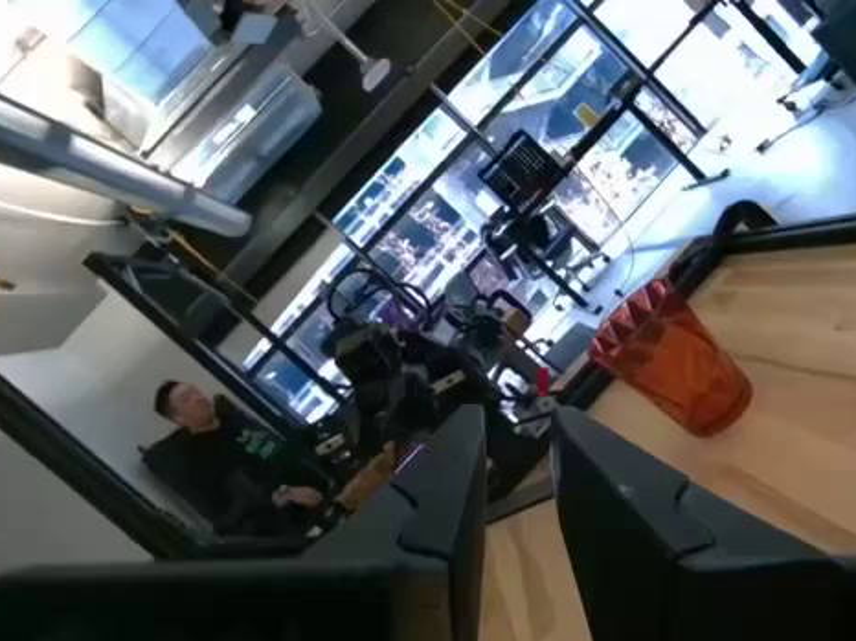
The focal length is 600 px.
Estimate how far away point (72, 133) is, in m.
2.52
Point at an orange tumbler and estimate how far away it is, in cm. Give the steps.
Location: (654, 348)
Endpoints: (618, 309), (731, 422)
Span in the image = sqrt((731 - 618)^2 + (422 - 309)^2) = 160 px
Real span: about 13.0 cm
Depth = focal length * real span / span in the image = 600 * 13.0 / 160 = 48.8 cm
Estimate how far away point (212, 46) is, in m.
2.96
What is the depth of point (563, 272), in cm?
464.4
